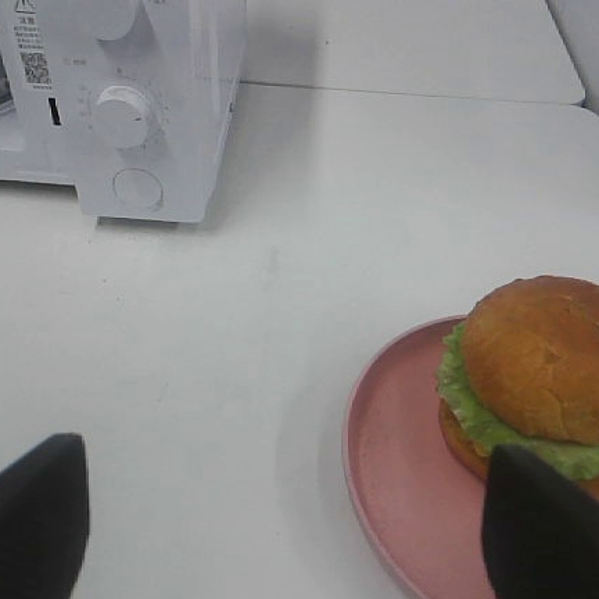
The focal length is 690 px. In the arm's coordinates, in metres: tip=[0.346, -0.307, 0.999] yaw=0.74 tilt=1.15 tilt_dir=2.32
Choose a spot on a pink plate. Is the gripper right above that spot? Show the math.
Pink plate: at (405, 472)
Going straight down, the gripper lands: below the picture
Gap right in the picture ≈ 0.064 m
Gap up in the picture ≈ 0.144 m
Picture right, in the arm's axes = (cos(yaw), sin(yaw)) = (cos(0.74), sin(0.74)) = (0.738, 0.674)
Picture up, in the arm's axes = (-sin(yaw), cos(yaw)) = (-0.674, 0.738)
Move = gap right · picture right + gap up · picture up = 0.064 · (0.738, 0.674) + 0.144 · (-0.674, 0.738) = (-0.050, 0.149) m
Goal = tip + move = (0.346, -0.307) + (-0.050, 0.149) = (0.296, -0.158) m
Length of the move = √((-0.050)² + 0.149²) = 0.157 m
Lined up (within 0.02 m)? 0.157 ≥ 0.02, so no
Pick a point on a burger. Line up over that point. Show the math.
Burger: at (556, 373)
Going straight down, the gripper lands: below the picture
Gap right in the picture ≈ 0.127 m
Gap up in the picture ≈ 0.147 m
Picture right, in the arm's axes = (cos(yaw), sin(yaw)) = (cos(0.74), sin(0.74)) = (0.738, 0.674)
Picture up, in the arm's axes = (-sin(yaw), cos(yaw)) = (-0.674, 0.738)
Move = gap right · picture right + gap up · picture up = 0.127 · (0.738, 0.674) + 0.147 · (-0.674, 0.738) = (-0.005, 0.194) m
Goal = tip + move = (0.346, -0.307) + (-0.005, 0.194) = (0.341, -0.113) m
Length of the move = √((-0.005)² + 0.194²) = 0.194 m
Lined up before the move (within 0.02 m)? 0.194 ≥ 0.02, so no
